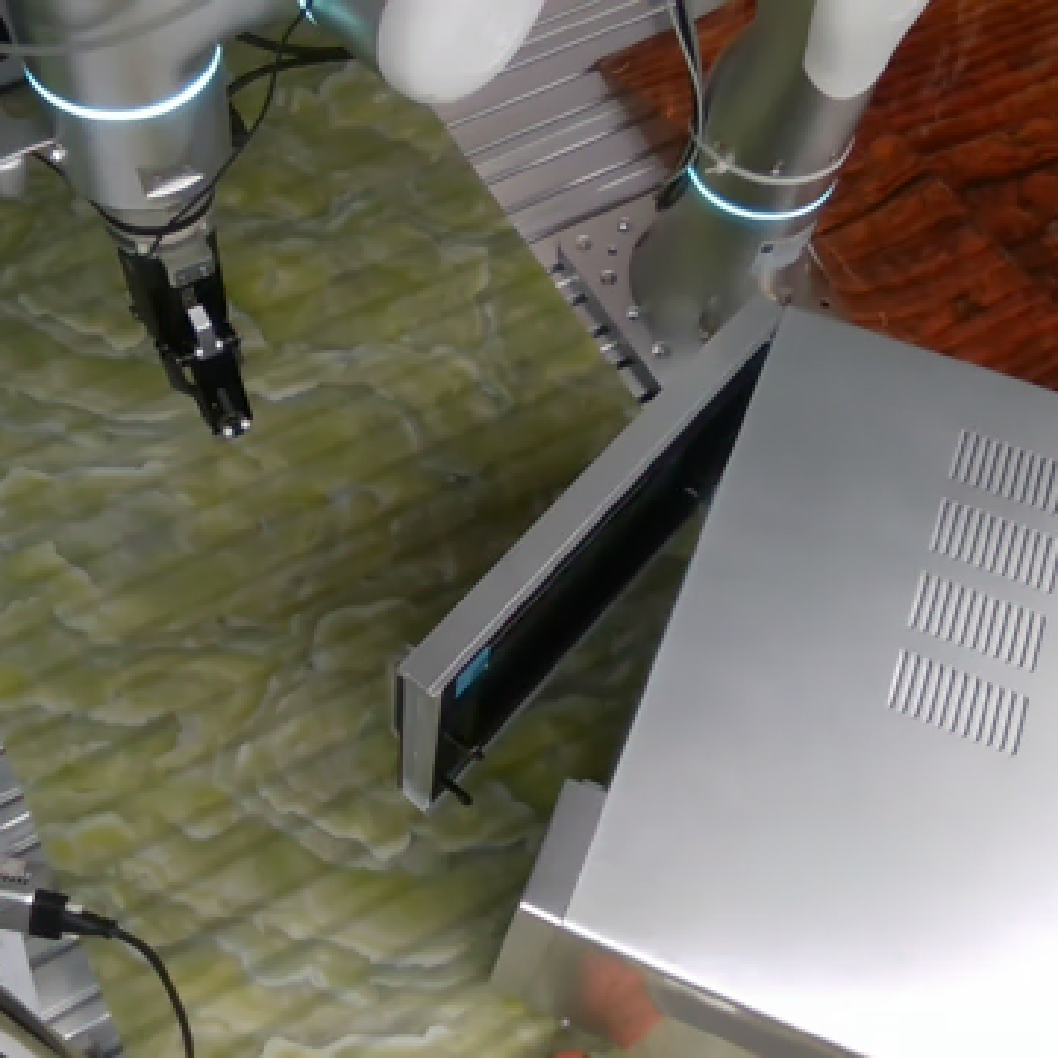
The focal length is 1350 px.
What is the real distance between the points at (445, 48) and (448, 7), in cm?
2.1
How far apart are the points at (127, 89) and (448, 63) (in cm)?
15.9
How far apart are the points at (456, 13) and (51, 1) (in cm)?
18.5
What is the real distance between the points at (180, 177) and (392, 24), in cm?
16.7
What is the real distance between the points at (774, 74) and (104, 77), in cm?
52.1
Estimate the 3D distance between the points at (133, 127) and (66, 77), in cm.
4.2
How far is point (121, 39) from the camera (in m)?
0.64
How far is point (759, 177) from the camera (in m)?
1.05
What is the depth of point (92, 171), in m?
0.72
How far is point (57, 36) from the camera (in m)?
0.64
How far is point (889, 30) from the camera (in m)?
0.93
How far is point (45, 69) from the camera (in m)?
0.67
